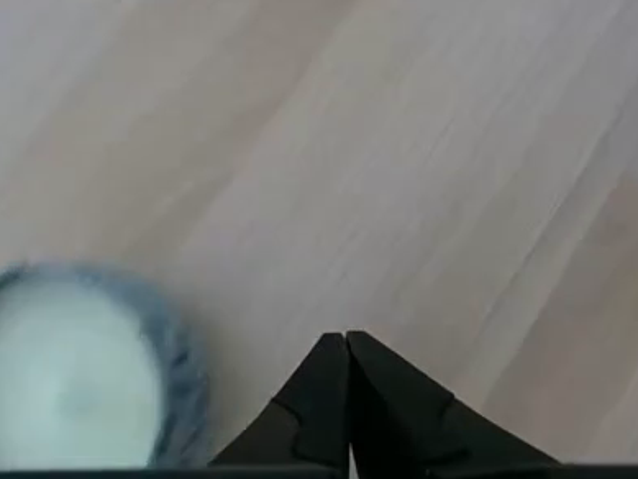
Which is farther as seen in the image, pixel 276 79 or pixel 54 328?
pixel 276 79

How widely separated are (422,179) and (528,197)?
0.027 meters

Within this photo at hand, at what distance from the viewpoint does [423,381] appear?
0.266 feet

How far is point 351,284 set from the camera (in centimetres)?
13.5

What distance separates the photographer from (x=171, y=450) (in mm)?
105

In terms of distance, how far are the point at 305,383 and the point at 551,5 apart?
0.415 feet

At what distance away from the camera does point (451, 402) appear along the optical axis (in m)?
0.074

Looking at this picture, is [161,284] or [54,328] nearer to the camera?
[54,328]

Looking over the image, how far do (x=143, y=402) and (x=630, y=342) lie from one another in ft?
0.796

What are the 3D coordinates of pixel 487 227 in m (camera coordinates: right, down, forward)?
(0.042, -0.003, 0.135)

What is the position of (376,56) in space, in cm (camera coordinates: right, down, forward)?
(1.6, -5.1, 15.0)

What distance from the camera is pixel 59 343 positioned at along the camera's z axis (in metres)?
0.110

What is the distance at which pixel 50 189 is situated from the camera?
0.499ft

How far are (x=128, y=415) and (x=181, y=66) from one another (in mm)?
102

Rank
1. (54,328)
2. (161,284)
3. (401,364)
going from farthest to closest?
(161,284)
(54,328)
(401,364)

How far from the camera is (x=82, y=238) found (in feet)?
0.482

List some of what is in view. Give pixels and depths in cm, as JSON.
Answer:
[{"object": "grey patterned cup", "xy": [56, 379], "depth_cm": 10.8}]

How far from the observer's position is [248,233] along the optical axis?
5.57 inches
